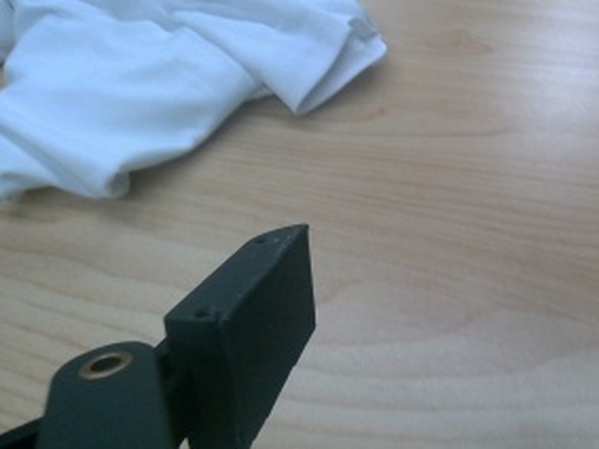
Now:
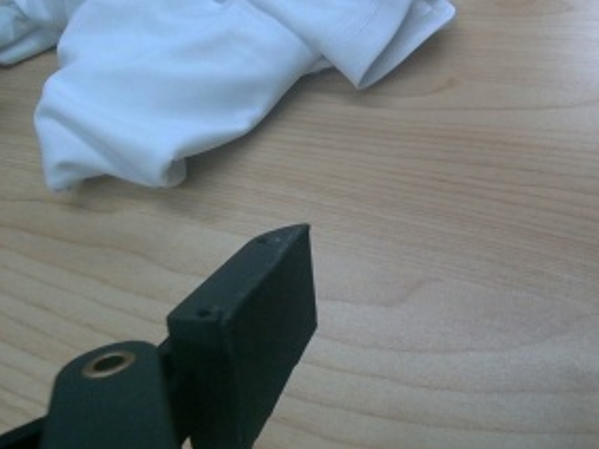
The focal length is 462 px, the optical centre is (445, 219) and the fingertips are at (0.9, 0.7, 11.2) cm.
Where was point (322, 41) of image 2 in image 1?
[264, 70]
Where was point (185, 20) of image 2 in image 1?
[133, 46]
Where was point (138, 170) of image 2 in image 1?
[83, 182]
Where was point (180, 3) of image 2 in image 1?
[130, 30]
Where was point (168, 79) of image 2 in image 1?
[113, 100]
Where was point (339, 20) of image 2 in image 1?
[280, 52]
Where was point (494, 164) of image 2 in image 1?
[416, 183]
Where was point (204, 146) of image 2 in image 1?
[149, 162]
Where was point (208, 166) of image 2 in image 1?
[151, 180]
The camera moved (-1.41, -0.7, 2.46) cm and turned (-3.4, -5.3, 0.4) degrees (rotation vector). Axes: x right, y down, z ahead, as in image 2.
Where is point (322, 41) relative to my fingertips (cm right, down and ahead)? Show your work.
Same point in image 1: (264, 70)
Lens distortion: small
Corrected for the turn = (264, 70) rotated by (3.4, 5.3, -0.4) degrees = (307, 45)
Shift in x = 307 - 322 = -15 px
Pixels from centre = 307 - 445 = -138 px
Depth = (focal length × move right - pixels from centre × move ahead) / shift = (462 × (-1.41) - (-138) × 2.46) / (-15) = (-651.42 - (-339.48)) / (-15) = -311.94 / (-15) = 20.8 cm
Right of the camera = (x - centre x) × depth / focal length = (322 - 445) × 20.8 / 462 = -5.5 cm
Down from the camera = (y - centre y) × depth / focal length = (41 - 219) × 20.8 / 462 = -8.0 cm
Offset = (right, down, depth) - fingertips = (-5.5, -8.0, 20.8) - (0.9, 0.7, 11.2) = (-6.4, -8.7, 9.6) cm
Between the fingers? no
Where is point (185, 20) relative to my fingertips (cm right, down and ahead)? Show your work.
Same point in image 1: (133, 46)
Lens distortion: small
Corrected for the turn = (133, 46) rotated by (3.4, 5.3, -0.4) degrees = (184, 27)
Shift in y = 27 - 20 = 7 px, too small to triangulate
Estimated depth ≈ 21.0 cm
Right of the camera ≈ -12.0 cm
Down from the camera ≈ -9.2 cm
Offset = (right, down, depth) - fingertips = (-12.0, -9.2, 21.0) - (0.9, 0.7, 11.2) = (-12.9, -9.9, 9.8) cm
Between the fingers? no
